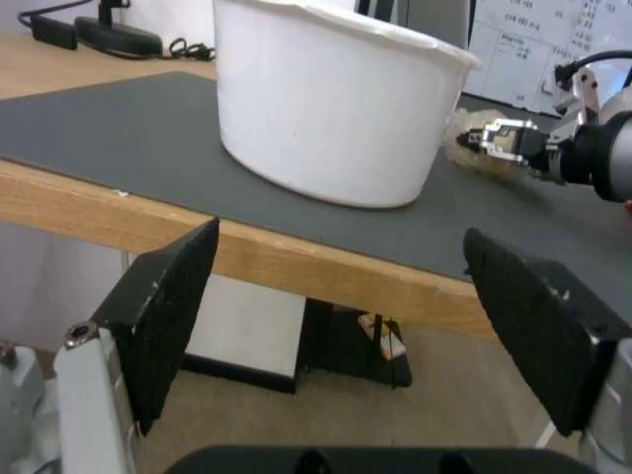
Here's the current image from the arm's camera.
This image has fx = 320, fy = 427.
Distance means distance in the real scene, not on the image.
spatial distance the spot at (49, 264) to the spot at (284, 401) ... 79 cm
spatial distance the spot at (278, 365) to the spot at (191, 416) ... 30 cm
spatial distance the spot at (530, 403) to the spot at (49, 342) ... 183 cm
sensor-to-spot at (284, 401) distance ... 112 cm
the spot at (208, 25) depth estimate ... 75 cm
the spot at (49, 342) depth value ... 102 cm
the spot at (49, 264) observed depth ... 93 cm
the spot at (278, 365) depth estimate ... 112 cm
